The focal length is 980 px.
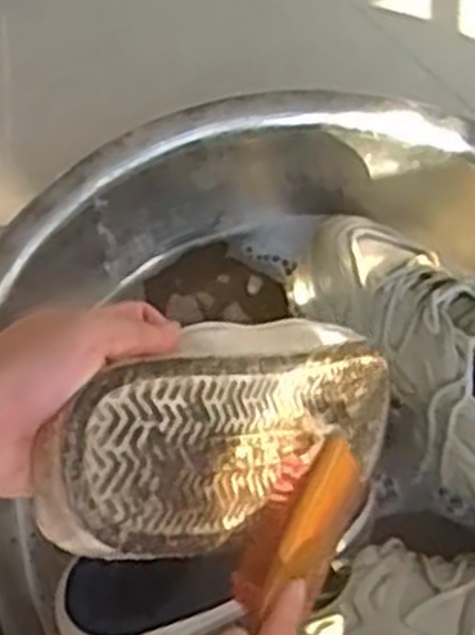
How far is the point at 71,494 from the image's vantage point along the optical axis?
40.8cm

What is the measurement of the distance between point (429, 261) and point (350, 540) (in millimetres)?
232

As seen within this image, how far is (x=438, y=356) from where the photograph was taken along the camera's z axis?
2.464 feet

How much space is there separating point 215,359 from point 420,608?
33.3 centimetres

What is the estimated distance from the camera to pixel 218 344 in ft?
1.546

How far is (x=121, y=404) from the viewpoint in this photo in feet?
1.388

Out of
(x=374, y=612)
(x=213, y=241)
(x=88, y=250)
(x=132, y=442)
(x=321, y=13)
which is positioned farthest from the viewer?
(x=321, y=13)

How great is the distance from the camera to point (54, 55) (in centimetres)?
104.8

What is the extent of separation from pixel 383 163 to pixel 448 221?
137 millimetres

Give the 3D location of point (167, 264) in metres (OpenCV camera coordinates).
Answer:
(-0.061, -0.047, 0.860)

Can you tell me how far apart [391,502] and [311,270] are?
201 mm

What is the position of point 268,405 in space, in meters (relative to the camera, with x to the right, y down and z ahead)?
(0.015, 0.042, 0.490)

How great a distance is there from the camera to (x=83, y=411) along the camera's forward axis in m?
0.414

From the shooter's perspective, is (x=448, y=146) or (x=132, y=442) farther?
(x=448, y=146)

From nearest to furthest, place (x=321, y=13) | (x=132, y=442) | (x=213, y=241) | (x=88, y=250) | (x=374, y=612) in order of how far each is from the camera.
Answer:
(x=132, y=442) < (x=374, y=612) < (x=88, y=250) < (x=213, y=241) < (x=321, y=13)

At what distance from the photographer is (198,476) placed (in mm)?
450

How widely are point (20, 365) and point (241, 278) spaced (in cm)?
47.4

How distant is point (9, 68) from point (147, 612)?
0.607 meters

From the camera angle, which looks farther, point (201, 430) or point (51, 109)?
point (51, 109)

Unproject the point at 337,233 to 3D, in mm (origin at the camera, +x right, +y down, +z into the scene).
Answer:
(85, -72, 844)

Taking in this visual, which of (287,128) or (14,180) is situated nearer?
(287,128)

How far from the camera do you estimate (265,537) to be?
19.50 inches

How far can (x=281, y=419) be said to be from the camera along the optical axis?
19.81 inches
